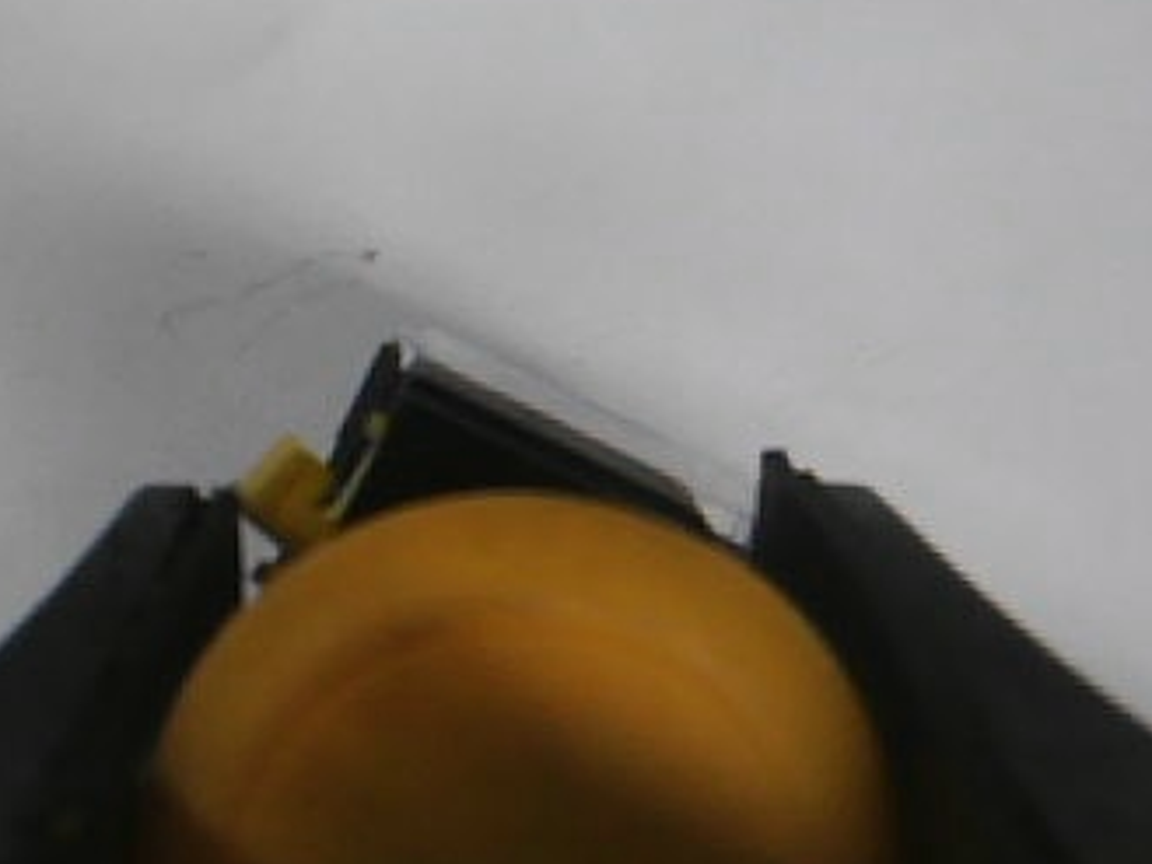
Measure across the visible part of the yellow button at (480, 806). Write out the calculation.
Actual span ≈ 3.6 cm
Edge pixels: (155, 806), (884, 806)
Apparent span = 884 - 155 = 729 px
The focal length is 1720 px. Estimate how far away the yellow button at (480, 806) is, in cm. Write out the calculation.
Distance from the camera = focal length × actual span / apparent span = 1720 × 3.6 / 729 = 8.5 cm
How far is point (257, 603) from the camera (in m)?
0.094
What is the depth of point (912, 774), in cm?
8.3
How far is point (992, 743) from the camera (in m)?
0.079
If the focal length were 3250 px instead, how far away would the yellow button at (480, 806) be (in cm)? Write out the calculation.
Distance from the camera = focal length × actual span / apparent span = 3250 × 3.6 / 729 = 16.0 cm
